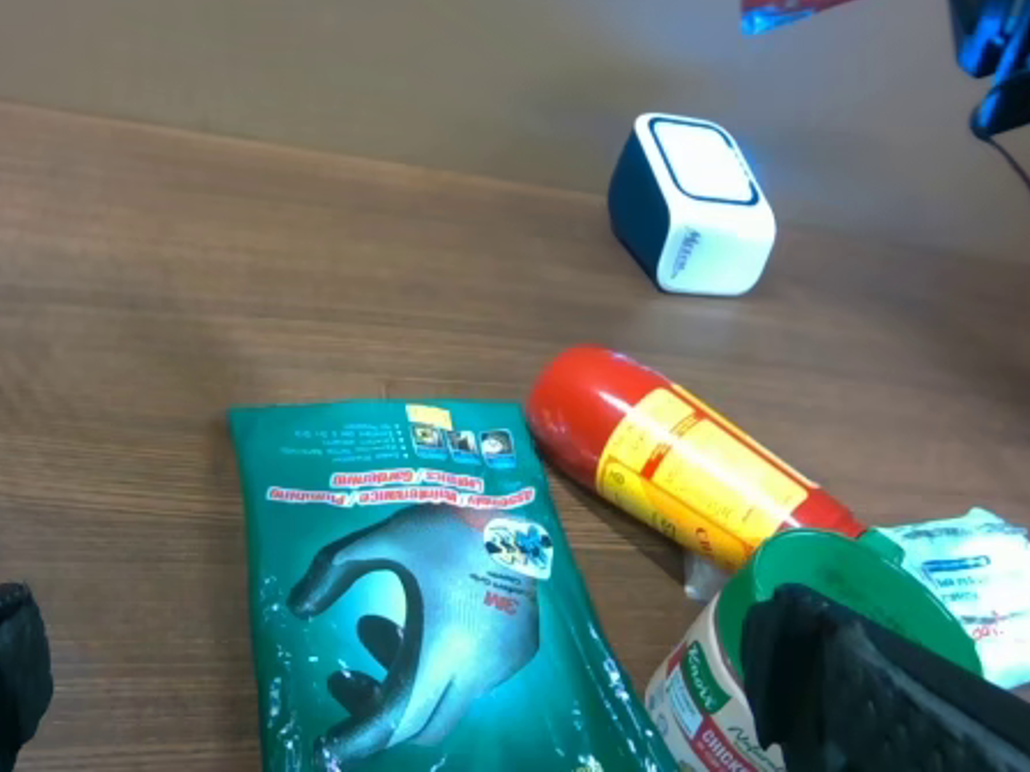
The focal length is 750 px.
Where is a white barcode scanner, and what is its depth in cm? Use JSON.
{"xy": [690, 208], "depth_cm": 50.6}
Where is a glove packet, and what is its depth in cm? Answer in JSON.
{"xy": [438, 667], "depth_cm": 24.5}
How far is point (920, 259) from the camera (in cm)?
69.3
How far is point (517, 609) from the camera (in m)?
0.272
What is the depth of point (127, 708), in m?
0.233
